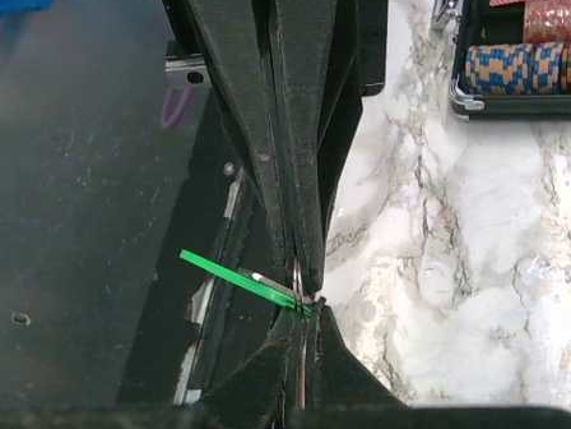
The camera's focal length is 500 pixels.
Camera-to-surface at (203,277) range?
43.3cm
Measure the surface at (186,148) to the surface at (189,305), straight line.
16.3cm
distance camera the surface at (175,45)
18.7cm
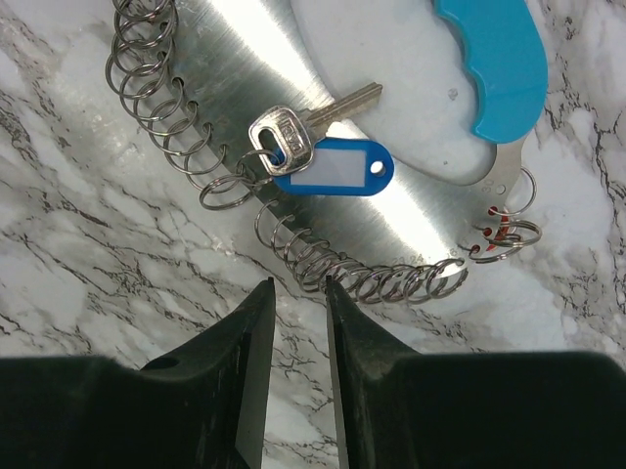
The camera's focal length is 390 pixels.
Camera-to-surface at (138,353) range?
18.8cm
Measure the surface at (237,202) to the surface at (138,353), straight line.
9.3cm
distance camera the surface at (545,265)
18.6cm
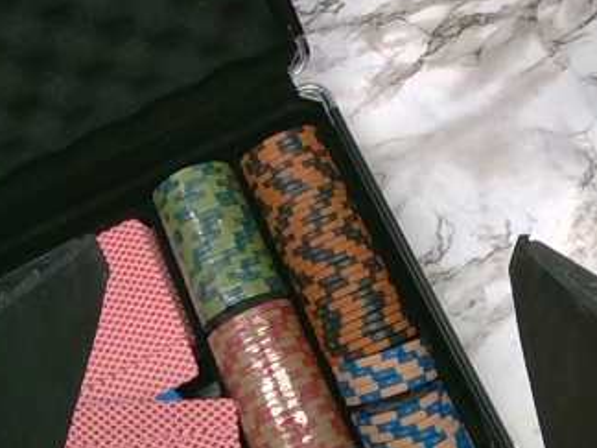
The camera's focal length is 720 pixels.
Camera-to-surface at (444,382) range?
29.6cm
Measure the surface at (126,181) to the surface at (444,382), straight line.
17.1cm
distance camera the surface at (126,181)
34.4cm
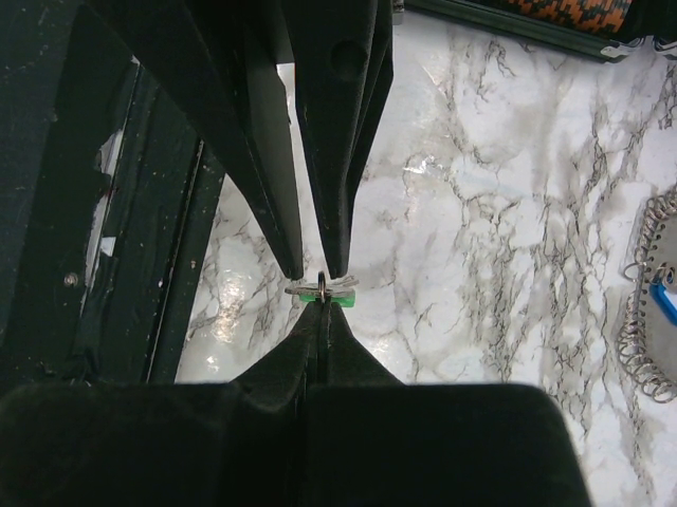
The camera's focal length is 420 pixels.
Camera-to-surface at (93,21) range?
34.6cm
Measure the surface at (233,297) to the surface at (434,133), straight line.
21.9cm
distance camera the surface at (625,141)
35.0cm
